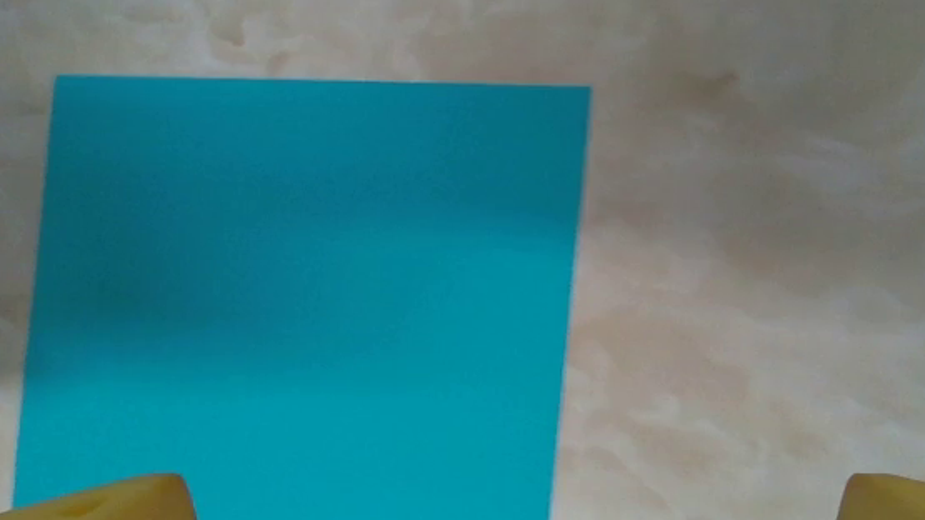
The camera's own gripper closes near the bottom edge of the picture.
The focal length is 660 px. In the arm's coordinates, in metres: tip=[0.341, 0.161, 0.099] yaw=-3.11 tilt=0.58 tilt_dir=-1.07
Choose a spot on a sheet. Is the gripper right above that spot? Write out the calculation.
Sheet: at (314, 370)
Spot straight below the gripper: (609, 409)
Gap right in the image: about -0.091 m
Gap up in the image: about 0.009 m
Image right, in the arm's axes = (cos(yaw), sin(yaw)) = (cos(-3.11), sin(-3.11)) = (-1.000, -0.032)
Image up, in the arm's axes = (-sin(yaw), cos(yaw)) = (0.032, -1.000)
Move = gap right * image right + gap up * image up = -0.091 * (-1.000, -0.032) + 0.009 * (0.032, -1.000) = (0.091, -0.006) m
Target = tip + move = (0.341, 0.161) + (0.091, -0.006) = (0.432, 0.155) m
Length of the move = sqrt(0.091^2 + (-0.006)^2) = 0.091 m
Lined up (within 0.02 m)? 0.091 >= 0.02, so no
